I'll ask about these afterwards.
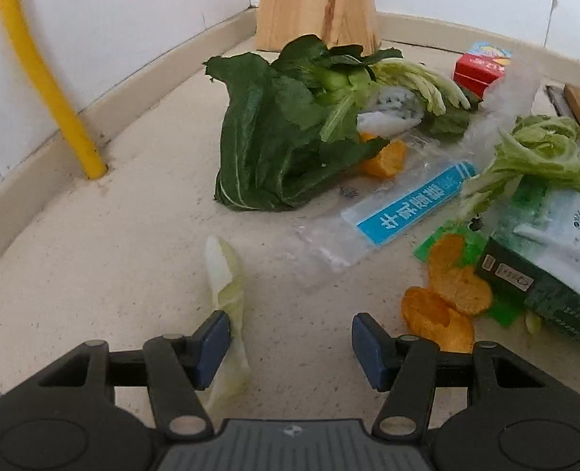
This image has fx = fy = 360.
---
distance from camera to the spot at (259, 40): 16.6 inches
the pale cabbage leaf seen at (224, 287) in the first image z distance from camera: 6.9 inches
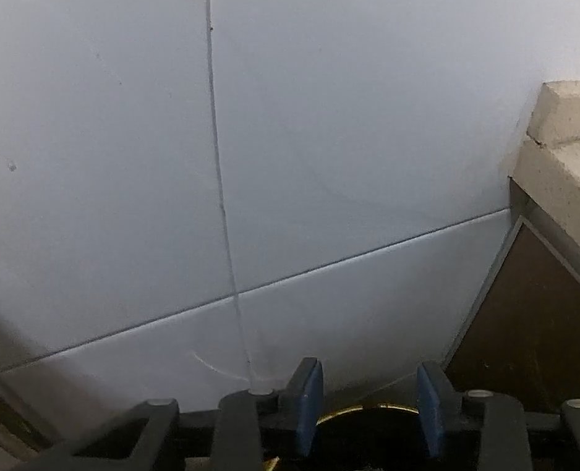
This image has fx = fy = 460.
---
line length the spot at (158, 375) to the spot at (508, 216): 11.6 inches
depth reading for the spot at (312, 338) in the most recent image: 13.8 inches
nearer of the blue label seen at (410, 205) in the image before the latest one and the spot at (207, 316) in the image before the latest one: The spot at (207, 316) in the image before the latest one
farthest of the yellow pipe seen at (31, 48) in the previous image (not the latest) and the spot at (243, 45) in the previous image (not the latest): The spot at (243, 45) in the previous image (not the latest)
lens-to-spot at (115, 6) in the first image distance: 10.8 inches
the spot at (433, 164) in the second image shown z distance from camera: 10.5 inches
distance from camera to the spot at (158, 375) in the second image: 12.0 inches
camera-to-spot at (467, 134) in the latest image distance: 10.2 inches
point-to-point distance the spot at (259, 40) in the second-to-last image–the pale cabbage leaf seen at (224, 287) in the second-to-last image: 14.8 inches
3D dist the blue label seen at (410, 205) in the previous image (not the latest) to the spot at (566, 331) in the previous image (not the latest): 4.8 inches
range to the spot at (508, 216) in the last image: 13.4 inches
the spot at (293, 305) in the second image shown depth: 12.2 inches
